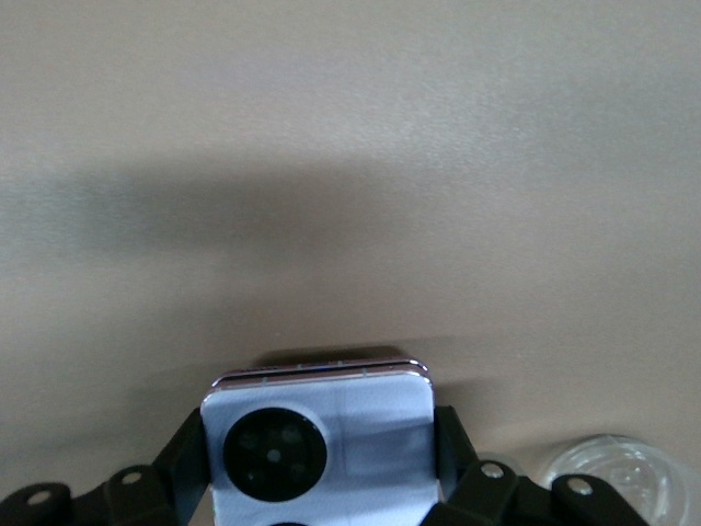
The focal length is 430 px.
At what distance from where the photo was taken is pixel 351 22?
0.440 feet

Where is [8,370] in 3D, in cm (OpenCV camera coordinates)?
(-12.3, 3.8, 15.0)

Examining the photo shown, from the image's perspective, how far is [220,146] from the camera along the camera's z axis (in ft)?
0.46

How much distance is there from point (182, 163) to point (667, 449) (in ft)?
0.70

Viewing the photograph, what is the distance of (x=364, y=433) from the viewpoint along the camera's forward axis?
133 mm

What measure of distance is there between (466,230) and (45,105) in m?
0.14

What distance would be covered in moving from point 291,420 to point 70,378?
0.284 feet

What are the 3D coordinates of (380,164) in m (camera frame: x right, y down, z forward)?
(0.009, -0.034, 0.143)

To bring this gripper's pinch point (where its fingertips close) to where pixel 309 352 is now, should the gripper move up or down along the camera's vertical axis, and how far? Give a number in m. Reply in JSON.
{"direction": "up", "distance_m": 0.028}

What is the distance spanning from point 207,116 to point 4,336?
0.10m

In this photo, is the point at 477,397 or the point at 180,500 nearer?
the point at 180,500

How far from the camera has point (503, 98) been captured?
141mm

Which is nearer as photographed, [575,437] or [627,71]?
[627,71]

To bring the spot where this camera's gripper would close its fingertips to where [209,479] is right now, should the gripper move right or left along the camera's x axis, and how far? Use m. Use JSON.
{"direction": "left", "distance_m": 0.037}

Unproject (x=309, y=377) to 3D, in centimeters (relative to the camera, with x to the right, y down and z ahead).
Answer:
(-1.4, 3.6, 13.4)

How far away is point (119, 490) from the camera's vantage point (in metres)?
0.10

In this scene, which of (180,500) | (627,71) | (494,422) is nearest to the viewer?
(180,500)

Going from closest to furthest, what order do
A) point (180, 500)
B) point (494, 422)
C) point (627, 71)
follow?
point (180, 500) → point (627, 71) → point (494, 422)

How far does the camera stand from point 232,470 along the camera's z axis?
129 mm

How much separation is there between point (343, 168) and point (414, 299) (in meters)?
0.05

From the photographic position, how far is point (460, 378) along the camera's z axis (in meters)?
0.16

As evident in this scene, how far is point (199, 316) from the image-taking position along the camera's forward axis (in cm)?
15.0

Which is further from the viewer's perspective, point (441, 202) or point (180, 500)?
point (441, 202)

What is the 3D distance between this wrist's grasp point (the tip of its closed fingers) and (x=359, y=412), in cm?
3.7

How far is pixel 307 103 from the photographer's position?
0.14m

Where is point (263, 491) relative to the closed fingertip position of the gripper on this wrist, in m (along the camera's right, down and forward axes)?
(-0.017, 0.010, -0.034)

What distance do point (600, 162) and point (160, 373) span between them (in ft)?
0.57
